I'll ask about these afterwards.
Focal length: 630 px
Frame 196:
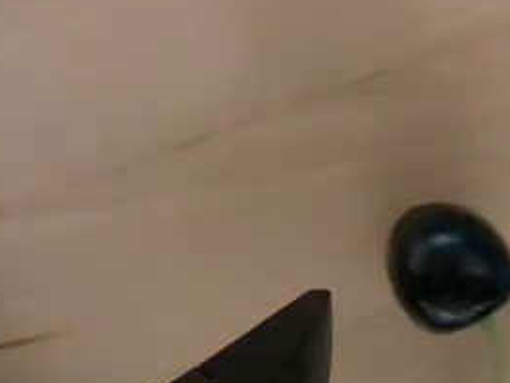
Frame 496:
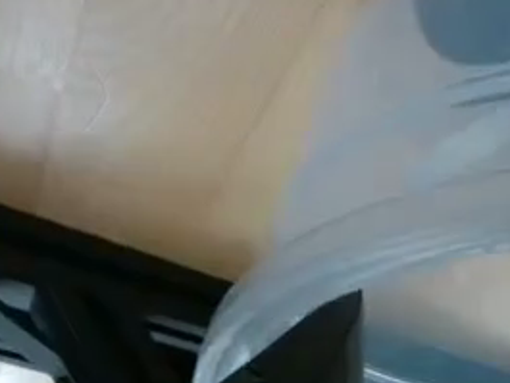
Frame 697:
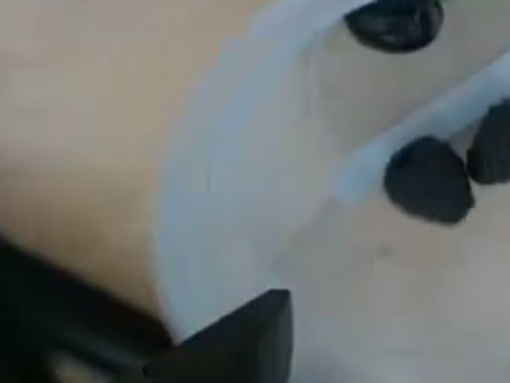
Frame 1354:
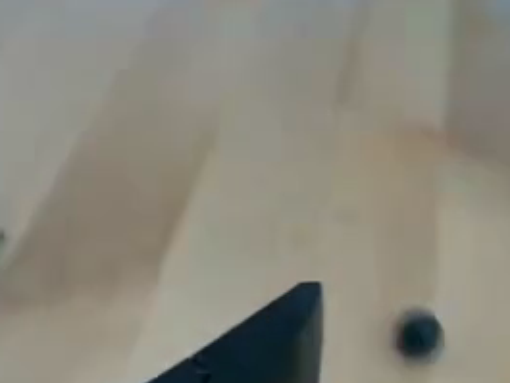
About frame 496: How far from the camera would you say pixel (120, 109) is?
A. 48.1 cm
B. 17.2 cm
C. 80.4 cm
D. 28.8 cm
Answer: B
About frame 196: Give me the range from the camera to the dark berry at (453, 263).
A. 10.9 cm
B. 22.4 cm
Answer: A
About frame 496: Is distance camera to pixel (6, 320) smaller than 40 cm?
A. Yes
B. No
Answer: A
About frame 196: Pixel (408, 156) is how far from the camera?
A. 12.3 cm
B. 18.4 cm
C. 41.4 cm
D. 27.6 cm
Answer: A
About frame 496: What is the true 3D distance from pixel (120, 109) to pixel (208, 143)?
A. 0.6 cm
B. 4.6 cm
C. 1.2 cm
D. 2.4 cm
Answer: D
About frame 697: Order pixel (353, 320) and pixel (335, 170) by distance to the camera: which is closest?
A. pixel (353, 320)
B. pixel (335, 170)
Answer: B
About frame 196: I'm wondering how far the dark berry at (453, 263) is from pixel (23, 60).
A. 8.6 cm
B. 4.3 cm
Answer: A
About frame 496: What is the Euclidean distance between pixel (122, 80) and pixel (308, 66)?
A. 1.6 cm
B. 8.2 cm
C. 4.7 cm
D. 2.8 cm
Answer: C
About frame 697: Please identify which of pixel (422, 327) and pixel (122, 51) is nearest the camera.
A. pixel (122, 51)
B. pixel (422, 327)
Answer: A
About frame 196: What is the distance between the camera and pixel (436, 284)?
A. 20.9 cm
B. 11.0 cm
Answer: B
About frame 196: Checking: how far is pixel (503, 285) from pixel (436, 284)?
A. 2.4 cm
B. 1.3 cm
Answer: B
